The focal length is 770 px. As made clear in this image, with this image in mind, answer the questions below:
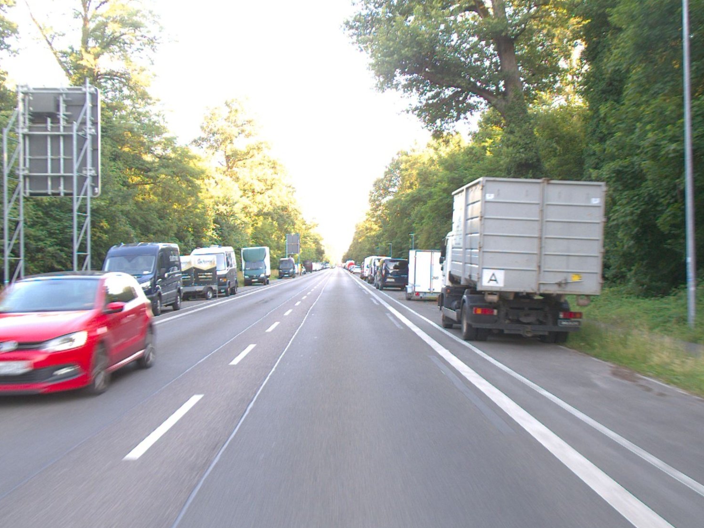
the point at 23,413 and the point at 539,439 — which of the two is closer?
the point at 539,439

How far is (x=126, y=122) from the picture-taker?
146 feet

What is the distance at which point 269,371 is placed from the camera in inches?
453

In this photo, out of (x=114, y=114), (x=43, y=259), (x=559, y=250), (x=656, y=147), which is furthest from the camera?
(x=114, y=114)

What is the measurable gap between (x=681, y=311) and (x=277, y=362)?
1223 cm

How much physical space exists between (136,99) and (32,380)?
47.6 metres

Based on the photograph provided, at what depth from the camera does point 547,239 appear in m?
14.5

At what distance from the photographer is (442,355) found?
531 inches

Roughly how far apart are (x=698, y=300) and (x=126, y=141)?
3865 cm

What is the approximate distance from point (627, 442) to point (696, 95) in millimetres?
19847

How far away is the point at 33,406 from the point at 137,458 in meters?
3.15

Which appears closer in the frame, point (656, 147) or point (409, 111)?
point (656, 147)

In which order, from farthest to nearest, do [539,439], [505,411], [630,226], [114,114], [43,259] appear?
[114,114]
[43,259]
[630,226]
[505,411]
[539,439]

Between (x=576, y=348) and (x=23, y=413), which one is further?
(x=576, y=348)

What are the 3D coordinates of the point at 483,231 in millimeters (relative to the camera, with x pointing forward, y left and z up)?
(14500, -2493, 596)

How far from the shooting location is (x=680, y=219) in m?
22.7

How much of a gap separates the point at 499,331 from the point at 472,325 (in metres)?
0.59

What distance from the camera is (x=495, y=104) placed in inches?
1463

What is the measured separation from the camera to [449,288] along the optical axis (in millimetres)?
19420

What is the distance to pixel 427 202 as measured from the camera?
68337mm

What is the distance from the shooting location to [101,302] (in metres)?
12.3

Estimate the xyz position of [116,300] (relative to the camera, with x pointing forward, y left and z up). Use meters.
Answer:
(11.49, 3.53, -0.52)

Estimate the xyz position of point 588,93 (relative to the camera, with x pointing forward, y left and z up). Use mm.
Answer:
(35899, -11106, 7631)
